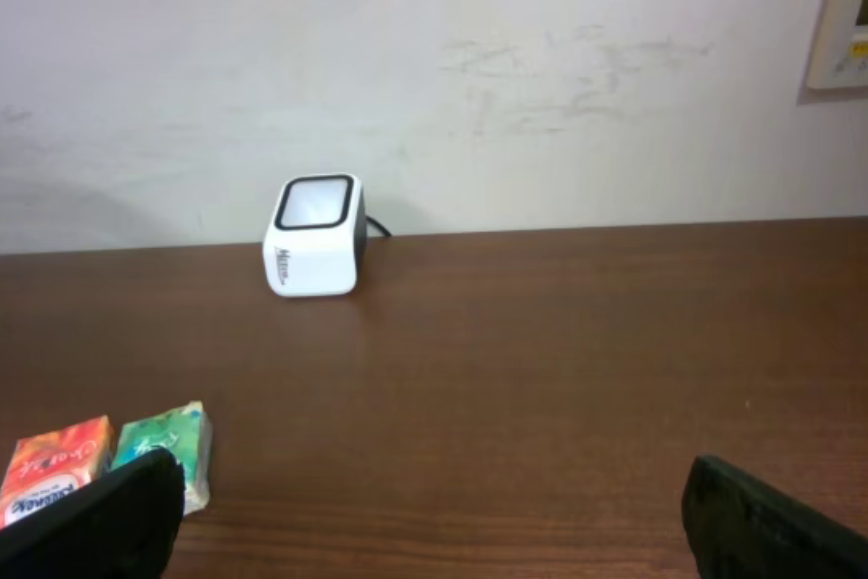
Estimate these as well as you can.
<question>How far to the side of the end effector does the packet at (58,460) lie?
A. 8.9 in to the right
B. 8.9 in to the left</question>
<answer>B. 8.9 in to the left</answer>
<question>if the hand moves 20 in straight ahead, does it still fall short of the packet at (58,460)
A. Yes
B. No</question>
<answer>B. No</answer>
